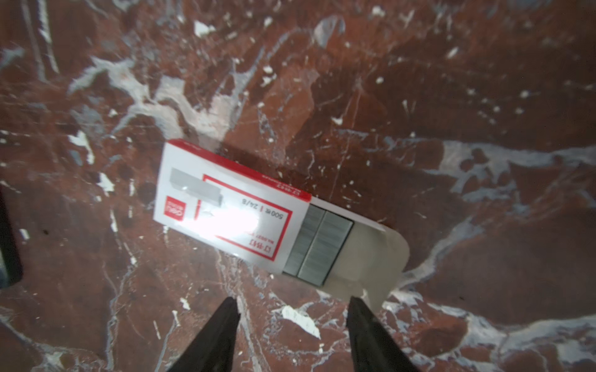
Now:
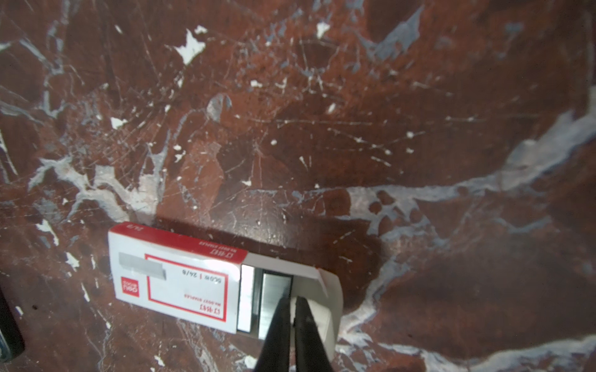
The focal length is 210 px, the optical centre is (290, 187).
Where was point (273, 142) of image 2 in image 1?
[379, 80]
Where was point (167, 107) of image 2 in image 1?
[267, 20]
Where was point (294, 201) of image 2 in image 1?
[383, 147]
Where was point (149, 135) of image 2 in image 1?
[238, 49]
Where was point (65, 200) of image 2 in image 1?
[114, 111]
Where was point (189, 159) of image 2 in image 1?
[279, 84]
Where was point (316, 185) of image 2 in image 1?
[412, 133]
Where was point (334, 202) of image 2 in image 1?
[425, 154]
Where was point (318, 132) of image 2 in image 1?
[430, 77]
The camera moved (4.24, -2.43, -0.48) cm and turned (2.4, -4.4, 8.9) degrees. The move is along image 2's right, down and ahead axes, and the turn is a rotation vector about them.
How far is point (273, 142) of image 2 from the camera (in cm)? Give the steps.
Same point in image 1: (379, 80)
Lens distortion: small, but non-square pixels can throw off triangulation
Depth ≈ 8.7 cm
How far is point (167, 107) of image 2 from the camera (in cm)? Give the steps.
Same point in image 1: (267, 20)
Lens distortion: small, but non-square pixels can throw off triangulation
Depth ≈ 9.2 cm
